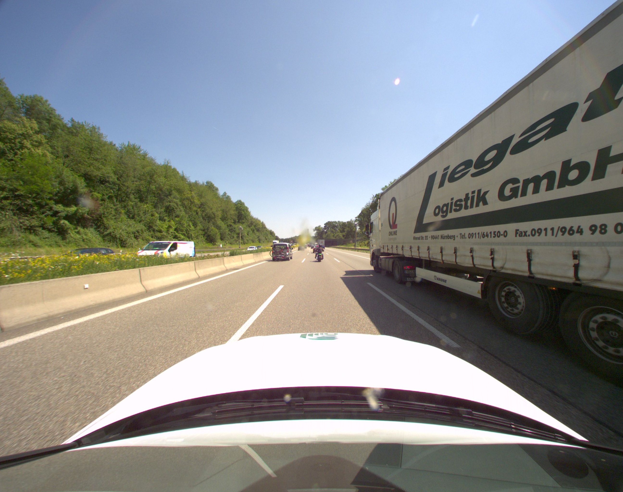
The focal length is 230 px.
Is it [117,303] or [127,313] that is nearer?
[127,313]

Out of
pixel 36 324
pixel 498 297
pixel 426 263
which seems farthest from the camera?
pixel 426 263

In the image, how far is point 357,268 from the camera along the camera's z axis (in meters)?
15.1

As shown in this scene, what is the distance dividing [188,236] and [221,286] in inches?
2286

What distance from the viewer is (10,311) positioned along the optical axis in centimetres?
446

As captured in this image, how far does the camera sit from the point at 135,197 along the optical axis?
56.3m

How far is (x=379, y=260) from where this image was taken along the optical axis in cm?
1189

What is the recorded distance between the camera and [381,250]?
1154 centimetres

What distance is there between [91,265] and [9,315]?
2.59m

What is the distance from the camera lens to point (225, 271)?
557 inches

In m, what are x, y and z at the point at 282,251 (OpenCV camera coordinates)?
(-3.12, 0.66, 21.91)

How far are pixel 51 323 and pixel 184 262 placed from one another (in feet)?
19.3

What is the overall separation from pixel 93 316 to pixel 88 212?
43935 mm

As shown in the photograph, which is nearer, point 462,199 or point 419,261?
point 462,199

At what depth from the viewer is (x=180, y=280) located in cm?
980

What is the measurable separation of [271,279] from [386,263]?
17.8 feet

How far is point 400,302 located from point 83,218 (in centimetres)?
4975

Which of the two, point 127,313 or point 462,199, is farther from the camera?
point 127,313

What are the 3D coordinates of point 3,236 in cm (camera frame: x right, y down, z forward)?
(-3293, -85, 2453)

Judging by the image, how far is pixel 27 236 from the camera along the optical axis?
27.2 metres

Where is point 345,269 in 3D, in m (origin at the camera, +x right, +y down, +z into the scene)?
(1.85, 1.54, 14.65)

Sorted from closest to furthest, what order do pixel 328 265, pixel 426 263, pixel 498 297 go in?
pixel 498 297, pixel 426 263, pixel 328 265

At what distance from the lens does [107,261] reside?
26.0 feet
